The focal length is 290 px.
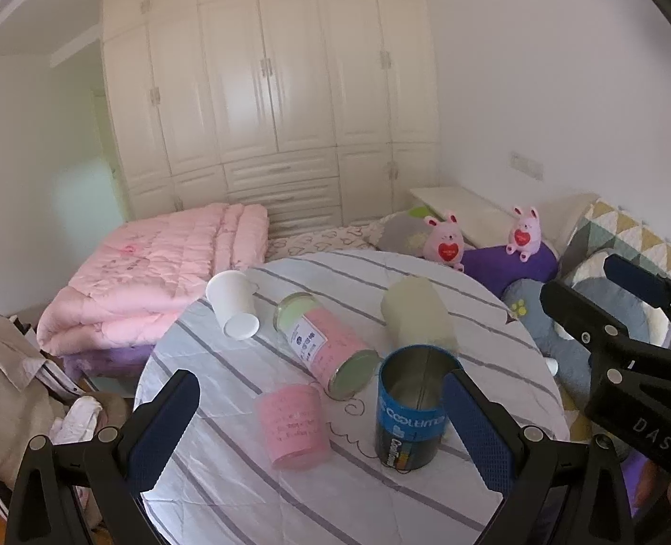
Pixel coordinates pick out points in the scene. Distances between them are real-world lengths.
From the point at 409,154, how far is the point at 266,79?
112.6 centimetres

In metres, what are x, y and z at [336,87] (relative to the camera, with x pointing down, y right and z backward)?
(-1.229, 0.026, -1.666)

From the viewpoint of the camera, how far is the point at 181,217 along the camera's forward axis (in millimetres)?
1400

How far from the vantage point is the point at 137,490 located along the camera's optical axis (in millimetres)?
48

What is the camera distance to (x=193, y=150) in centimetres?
171.2

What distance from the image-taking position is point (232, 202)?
6.377 feet

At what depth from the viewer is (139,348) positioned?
82.9cm

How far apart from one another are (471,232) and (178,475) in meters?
1.301

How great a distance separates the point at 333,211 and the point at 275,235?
455 mm

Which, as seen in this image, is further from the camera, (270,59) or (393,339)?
(270,59)

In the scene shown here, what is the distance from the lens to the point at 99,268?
0.979 m

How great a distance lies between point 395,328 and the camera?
0.335 metres

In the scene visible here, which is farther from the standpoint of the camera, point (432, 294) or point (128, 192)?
point (128, 192)

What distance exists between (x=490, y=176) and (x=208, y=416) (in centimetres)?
172.8

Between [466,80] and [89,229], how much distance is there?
11.306 ft

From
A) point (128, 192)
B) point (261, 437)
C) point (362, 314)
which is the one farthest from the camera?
point (128, 192)

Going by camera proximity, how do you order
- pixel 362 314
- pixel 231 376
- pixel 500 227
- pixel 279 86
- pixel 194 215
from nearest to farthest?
pixel 231 376, pixel 362 314, pixel 500 227, pixel 194 215, pixel 279 86

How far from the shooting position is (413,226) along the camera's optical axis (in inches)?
52.43

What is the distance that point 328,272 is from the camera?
52.4cm

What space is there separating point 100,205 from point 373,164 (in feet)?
9.077

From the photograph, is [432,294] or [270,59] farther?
[270,59]

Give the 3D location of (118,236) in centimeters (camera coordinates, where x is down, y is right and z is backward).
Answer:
(-21.5, -118.5, -128.0)

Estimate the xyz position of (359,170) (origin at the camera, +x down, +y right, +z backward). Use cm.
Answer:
(-72.3, 17.2, -198.0)
